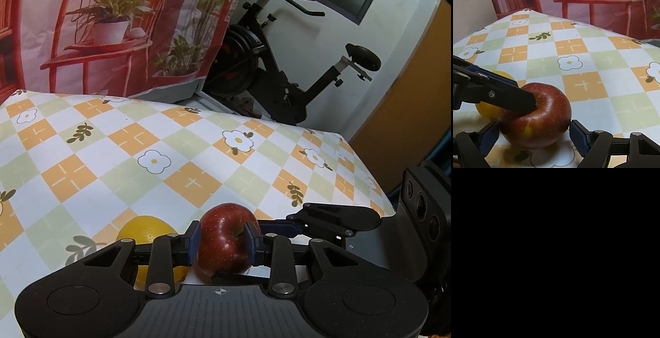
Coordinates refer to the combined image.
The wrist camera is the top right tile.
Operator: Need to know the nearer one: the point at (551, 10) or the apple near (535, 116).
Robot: The apple near (535, 116).
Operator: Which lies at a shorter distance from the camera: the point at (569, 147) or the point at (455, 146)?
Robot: The point at (455, 146).
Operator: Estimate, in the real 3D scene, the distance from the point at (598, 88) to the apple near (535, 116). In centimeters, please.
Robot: About 13 centimetres.
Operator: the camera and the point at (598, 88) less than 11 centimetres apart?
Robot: No.
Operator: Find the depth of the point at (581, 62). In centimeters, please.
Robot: About 28 centimetres.
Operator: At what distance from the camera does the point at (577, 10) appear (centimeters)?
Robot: About 75 centimetres.
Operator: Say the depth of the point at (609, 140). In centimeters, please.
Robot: About 9 centimetres.
